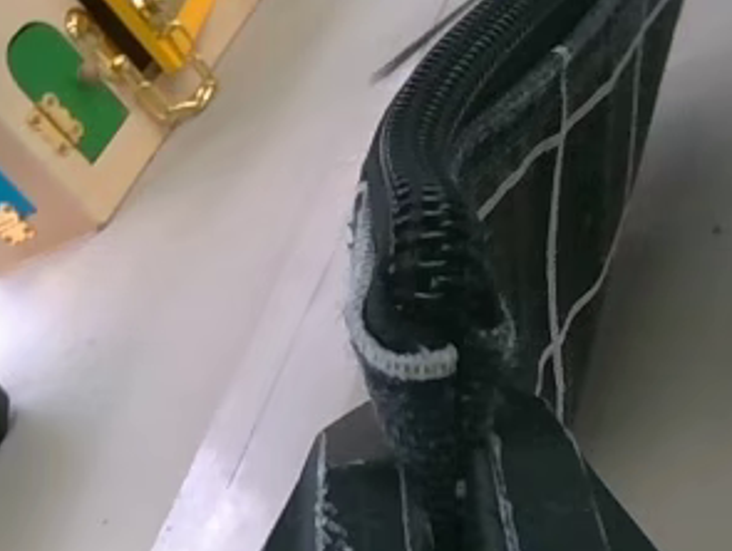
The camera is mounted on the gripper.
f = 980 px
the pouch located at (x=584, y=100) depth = 4.8 in.
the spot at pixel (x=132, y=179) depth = 19.4 in.
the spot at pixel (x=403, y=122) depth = 3.7 in.
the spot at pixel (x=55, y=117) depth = 18.3 in.
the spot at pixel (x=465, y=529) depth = 2.8 in.
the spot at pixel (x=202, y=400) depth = 11.8 in.
